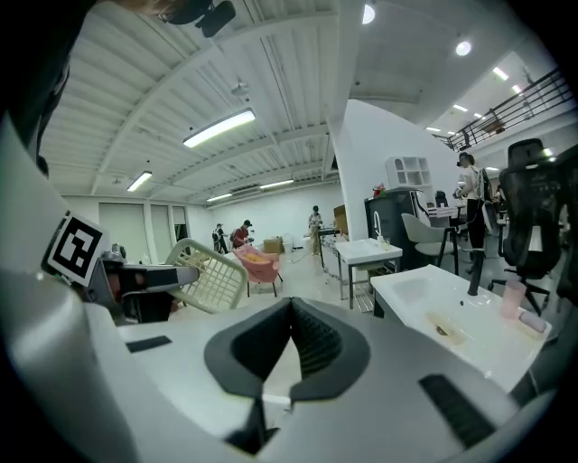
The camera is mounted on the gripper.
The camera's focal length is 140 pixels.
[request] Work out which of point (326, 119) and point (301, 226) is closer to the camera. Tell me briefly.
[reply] Point (326, 119), it seems.
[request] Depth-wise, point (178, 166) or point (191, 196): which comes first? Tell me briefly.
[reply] Point (178, 166) is the nearer one.
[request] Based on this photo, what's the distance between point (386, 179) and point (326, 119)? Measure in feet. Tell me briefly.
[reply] Somewhere around 5.5 ft.
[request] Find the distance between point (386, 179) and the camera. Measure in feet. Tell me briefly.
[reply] Roughly 7.9 ft from the viewpoint.
